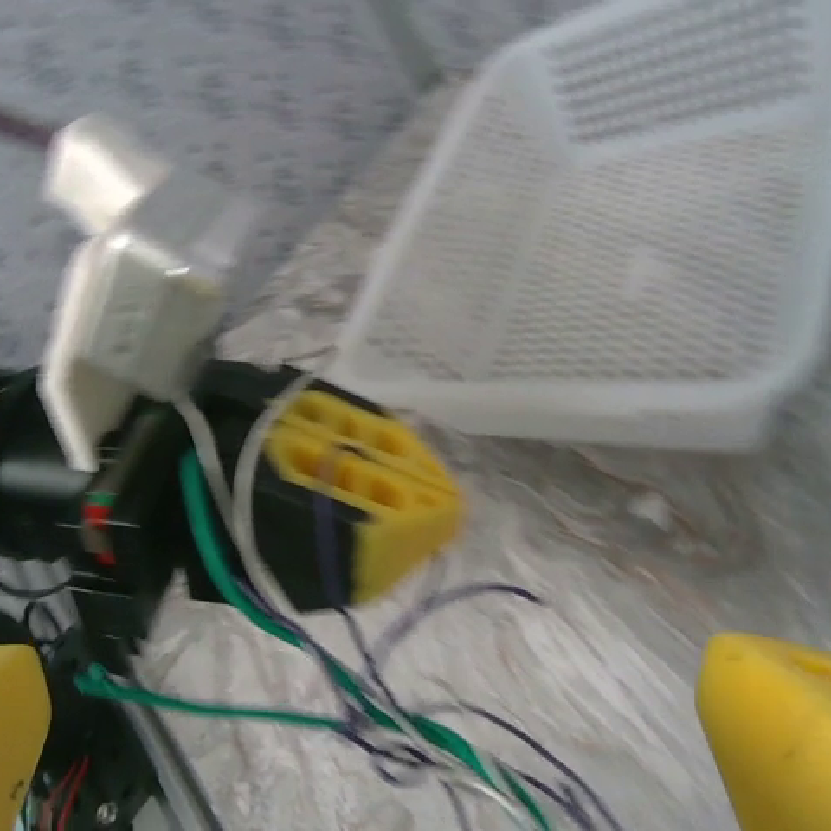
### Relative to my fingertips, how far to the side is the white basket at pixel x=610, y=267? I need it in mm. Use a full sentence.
The horizontal offset in the image from the tool tip to the white basket at pixel x=610, y=267 is 173 mm to the right.

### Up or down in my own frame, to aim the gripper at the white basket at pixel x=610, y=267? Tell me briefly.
Move the gripper down.

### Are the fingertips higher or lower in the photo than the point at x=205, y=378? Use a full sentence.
The fingertips are lower in the photo.

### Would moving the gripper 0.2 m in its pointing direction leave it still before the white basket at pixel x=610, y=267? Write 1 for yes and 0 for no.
1

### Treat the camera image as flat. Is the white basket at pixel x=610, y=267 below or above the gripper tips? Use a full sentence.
In the camera image, the white basket at pixel x=610, y=267 is above the gripper tips.

